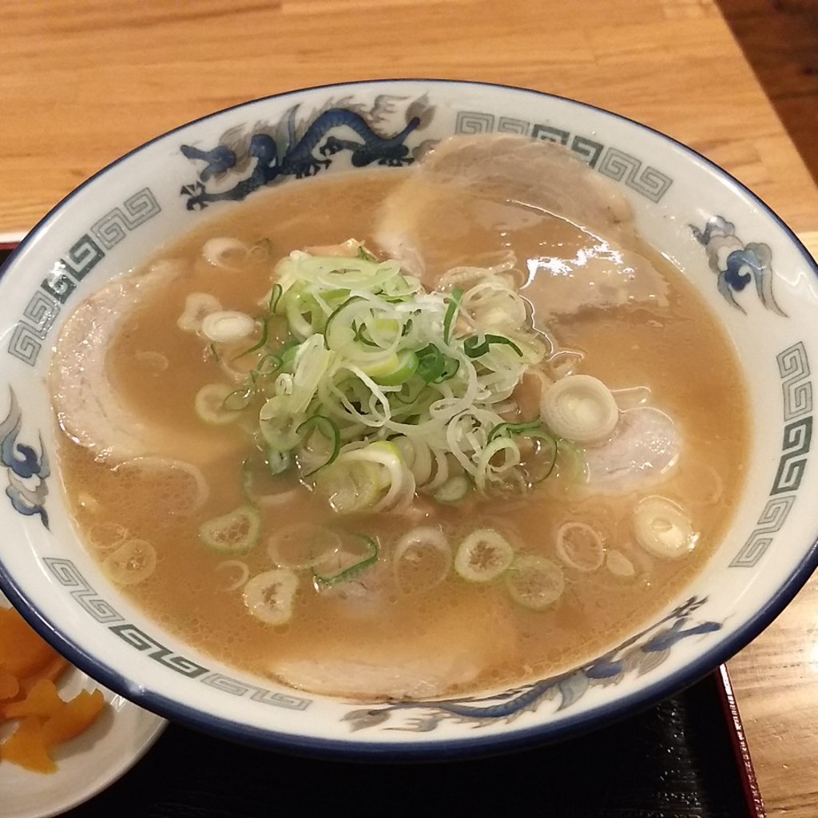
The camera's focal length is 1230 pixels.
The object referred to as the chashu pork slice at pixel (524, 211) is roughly 78 mm long.
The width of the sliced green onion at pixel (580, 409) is 19 mm.
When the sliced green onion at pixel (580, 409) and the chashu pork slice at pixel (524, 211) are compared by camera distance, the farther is the chashu pork slice.
